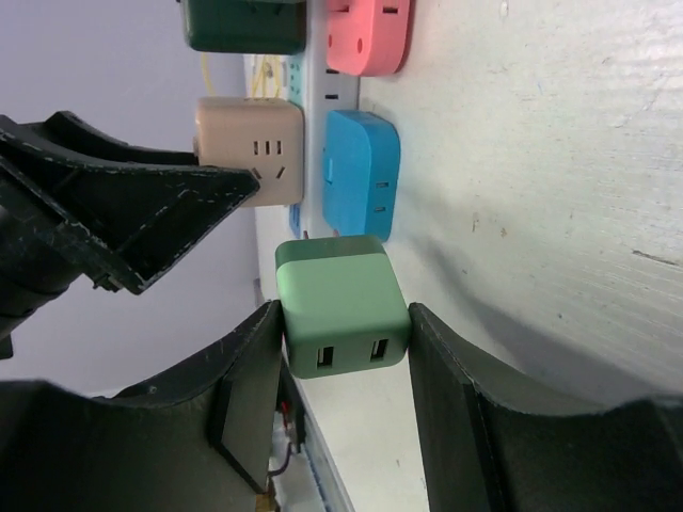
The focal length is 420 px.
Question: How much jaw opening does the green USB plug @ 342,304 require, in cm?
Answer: about 4 cm

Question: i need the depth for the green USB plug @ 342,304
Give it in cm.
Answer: about 13 cm

